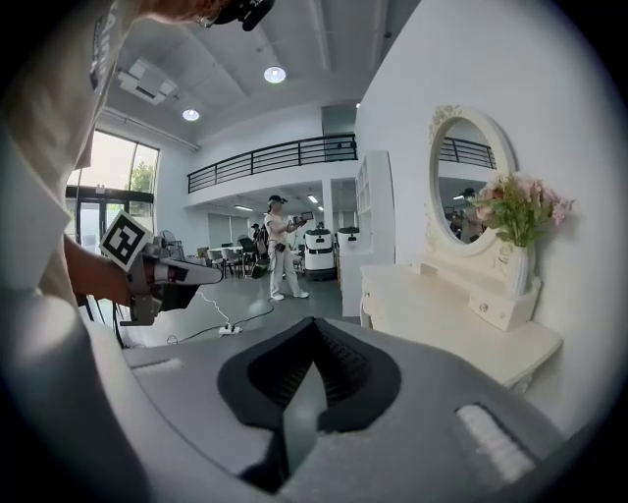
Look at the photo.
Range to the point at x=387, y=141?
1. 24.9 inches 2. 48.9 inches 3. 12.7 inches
2
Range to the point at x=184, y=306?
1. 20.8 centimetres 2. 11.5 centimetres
1
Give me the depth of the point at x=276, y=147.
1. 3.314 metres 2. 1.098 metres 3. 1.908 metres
1
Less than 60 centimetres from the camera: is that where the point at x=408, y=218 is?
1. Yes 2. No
2
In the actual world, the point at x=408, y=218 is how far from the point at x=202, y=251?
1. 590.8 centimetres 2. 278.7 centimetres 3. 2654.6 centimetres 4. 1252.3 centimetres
1
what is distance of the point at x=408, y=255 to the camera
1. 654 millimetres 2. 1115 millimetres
2
